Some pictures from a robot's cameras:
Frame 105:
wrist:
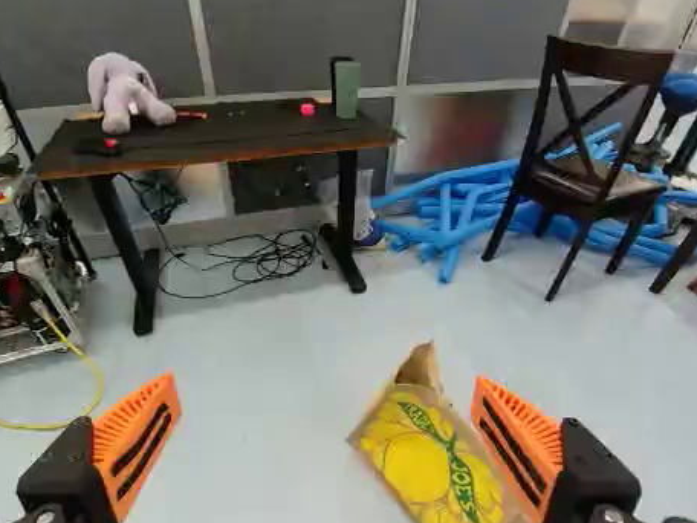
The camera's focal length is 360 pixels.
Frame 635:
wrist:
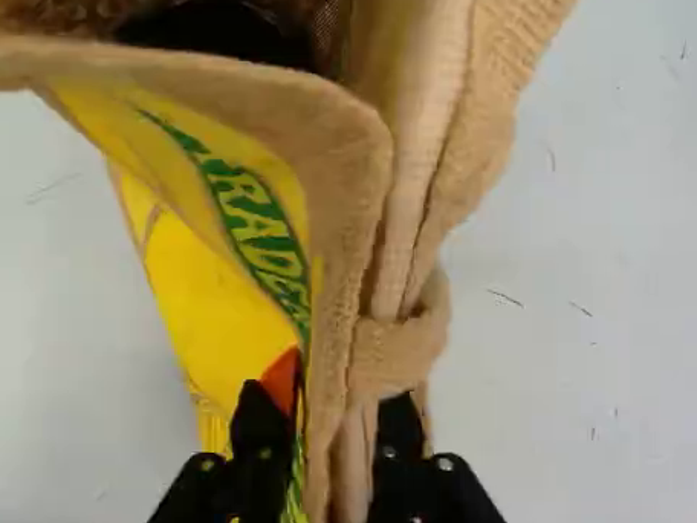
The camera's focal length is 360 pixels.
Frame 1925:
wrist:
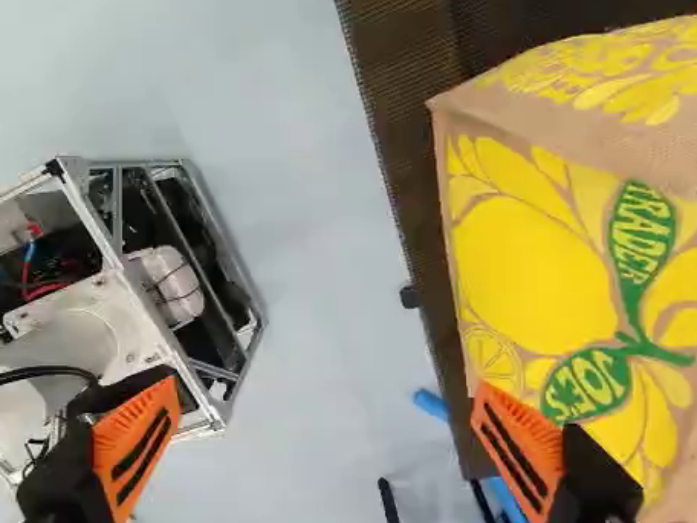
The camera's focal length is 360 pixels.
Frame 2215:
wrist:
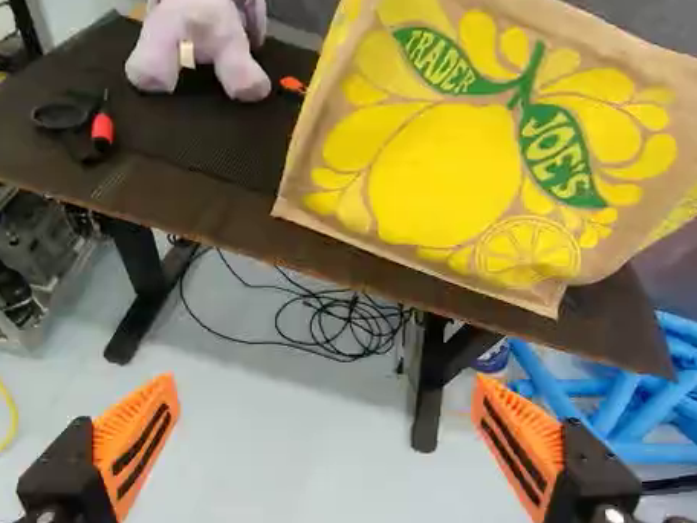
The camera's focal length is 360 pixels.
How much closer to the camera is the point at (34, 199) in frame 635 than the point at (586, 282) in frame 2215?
0.5 feet.

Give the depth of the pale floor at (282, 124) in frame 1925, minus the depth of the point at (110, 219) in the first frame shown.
-0.6 feet.

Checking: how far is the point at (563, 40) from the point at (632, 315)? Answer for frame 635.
0.9 feet.

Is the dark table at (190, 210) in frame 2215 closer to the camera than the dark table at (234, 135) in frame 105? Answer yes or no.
Yes.

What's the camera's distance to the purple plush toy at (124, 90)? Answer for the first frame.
4.0 feet.

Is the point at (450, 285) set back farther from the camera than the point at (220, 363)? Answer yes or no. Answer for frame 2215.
No.

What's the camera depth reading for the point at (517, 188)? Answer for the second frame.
1.2 feet.

